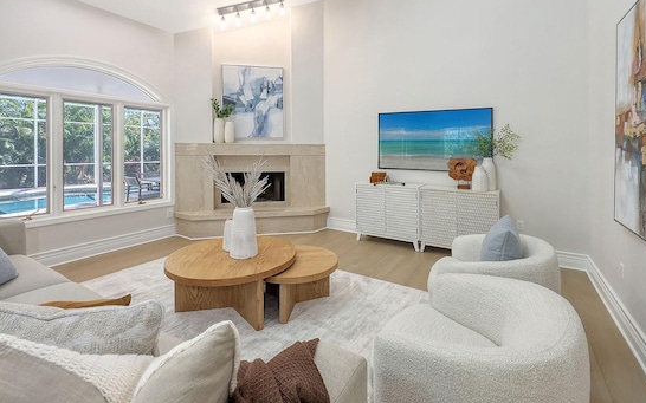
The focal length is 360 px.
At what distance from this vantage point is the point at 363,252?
4.53 m

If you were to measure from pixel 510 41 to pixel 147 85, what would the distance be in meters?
4.57

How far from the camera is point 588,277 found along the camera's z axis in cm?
371

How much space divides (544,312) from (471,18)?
165 inches

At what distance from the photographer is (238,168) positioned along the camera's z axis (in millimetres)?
5608

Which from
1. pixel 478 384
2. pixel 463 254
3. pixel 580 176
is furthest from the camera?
pixel 580 176

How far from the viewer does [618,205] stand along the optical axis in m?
2.68

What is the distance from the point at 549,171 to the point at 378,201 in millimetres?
1946

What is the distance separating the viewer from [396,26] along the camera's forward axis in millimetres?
4998

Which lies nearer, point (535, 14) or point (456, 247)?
point (456, 247)

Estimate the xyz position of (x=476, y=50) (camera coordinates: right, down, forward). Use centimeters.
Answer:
(182, -181, 445)

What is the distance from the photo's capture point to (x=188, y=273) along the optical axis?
2.47 meters

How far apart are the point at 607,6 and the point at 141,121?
5.23 meters

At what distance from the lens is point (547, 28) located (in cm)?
401

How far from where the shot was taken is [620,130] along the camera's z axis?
8.57 feet

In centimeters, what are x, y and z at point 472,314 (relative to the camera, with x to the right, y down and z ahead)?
(70, 54, 173)

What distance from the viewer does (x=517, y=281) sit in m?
1.66

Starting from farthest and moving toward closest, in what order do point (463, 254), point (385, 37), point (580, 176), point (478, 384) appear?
point (385, 37) → point (580, 176) → point (463, 254) → point (478, 384)

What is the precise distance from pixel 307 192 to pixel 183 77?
8.32 ft

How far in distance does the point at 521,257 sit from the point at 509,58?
303 cm

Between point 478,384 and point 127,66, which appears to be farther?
point 127,66

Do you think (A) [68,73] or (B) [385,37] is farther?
(B) [385,37]

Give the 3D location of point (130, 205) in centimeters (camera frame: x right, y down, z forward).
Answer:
(-267, 5, 482)
